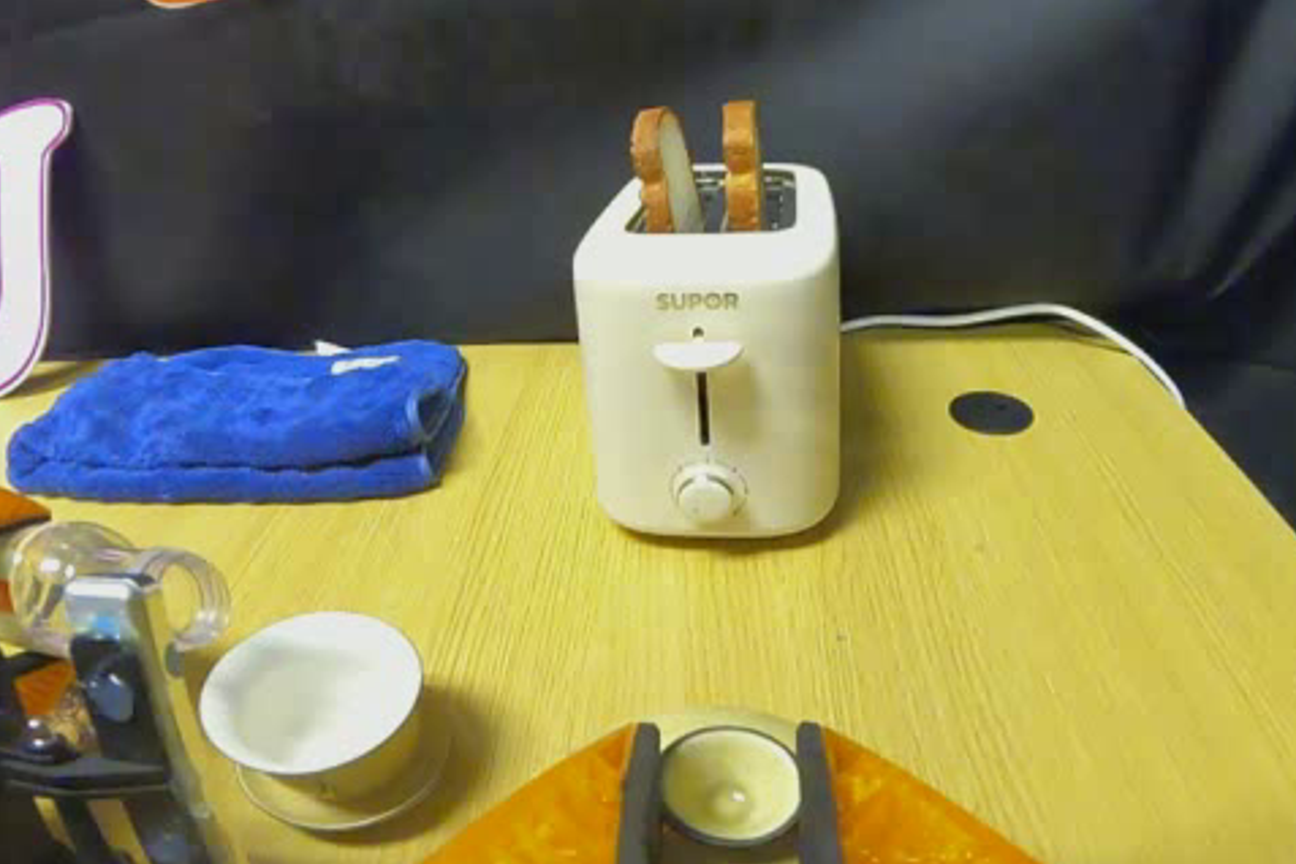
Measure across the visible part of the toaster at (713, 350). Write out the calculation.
True size: about 12.3 cm
Edge pixels: (580, 350), (838, 350)
Apparent size = 838 - 580 = 258 px
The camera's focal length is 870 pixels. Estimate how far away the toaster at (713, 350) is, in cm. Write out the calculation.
Distance = focal length * true size / apparent size = 870 * 12.3 / 258 = 41.5 cm
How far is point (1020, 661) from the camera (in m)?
0.356
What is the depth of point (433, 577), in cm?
43.6
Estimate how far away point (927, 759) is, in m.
0.308
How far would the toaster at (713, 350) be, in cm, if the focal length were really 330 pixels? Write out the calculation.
Distance = focal length * true size / apparent size = 330 * 12.3 / 258 = 15.7 cm
